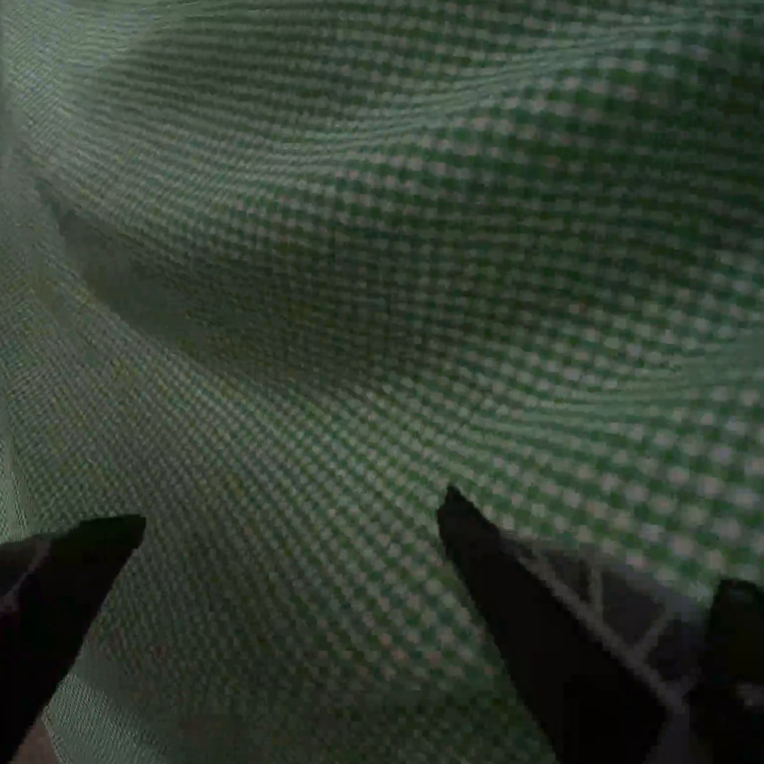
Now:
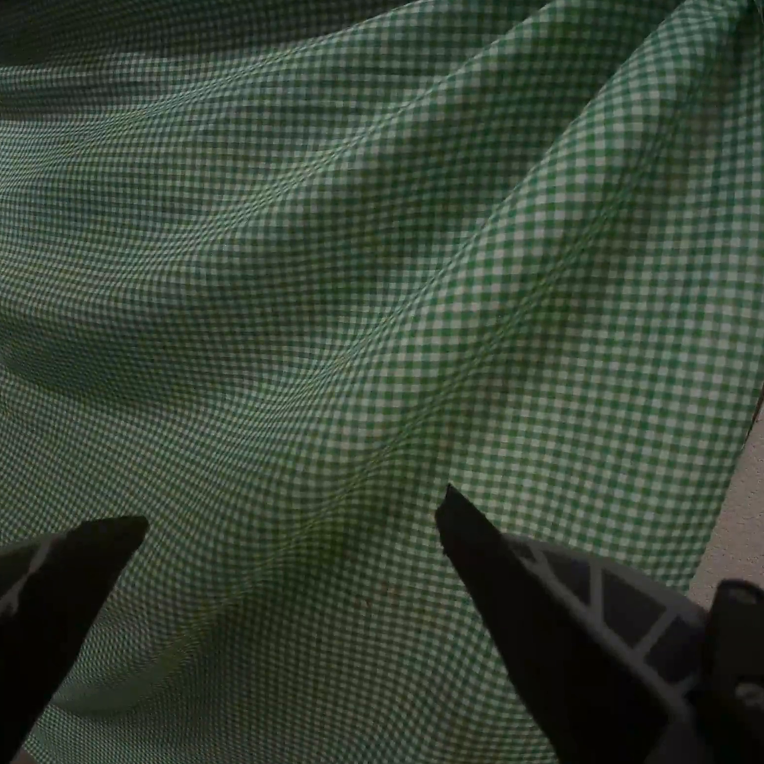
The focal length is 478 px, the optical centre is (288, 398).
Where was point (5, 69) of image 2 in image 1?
out of view
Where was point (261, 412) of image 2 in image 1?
[390, 441]
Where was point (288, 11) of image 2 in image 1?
out of view
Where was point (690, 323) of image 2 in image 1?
out of view
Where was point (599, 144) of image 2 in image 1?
out of view
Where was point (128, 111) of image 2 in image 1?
out of view
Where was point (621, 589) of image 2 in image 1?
on the gripper
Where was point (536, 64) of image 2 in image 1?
out of view
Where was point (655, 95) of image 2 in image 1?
out of view
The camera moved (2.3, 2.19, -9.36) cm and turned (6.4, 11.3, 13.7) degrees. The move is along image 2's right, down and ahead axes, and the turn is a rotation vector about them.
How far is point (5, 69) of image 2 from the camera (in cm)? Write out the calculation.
In image 1: out of view, so can't triangulate
Estimated depth ≈ 34.8 cm
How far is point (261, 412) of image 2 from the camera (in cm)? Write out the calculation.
In image 1: (390, 441)
Lens distortion: small
Corrected for the turn = (390, 441) rotated by (-6.4, -11.3, -13.7) degrees = (309, 479)
Disparity in y = 479 - 412 = 67 px
Pixels from centre = 479 - 398 = 81 px
Depth = (focal length * move down - pixels from centre * move ahead) / disparity = (478 * 2.19 - 81 * (-9.36)) / 67 = (1046.82 - (-758.16)) / 67 = 1804.98 / 67 = 26.9 cm
